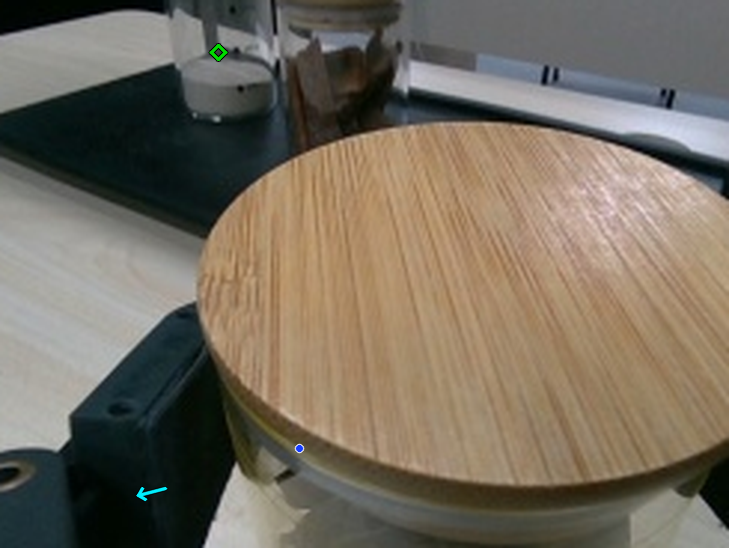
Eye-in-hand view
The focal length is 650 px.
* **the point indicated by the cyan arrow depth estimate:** 2.6 inches
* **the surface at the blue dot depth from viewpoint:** 2.0 inches
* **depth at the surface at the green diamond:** 14.5 inches
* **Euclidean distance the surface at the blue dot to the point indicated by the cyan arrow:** 1.0 inches
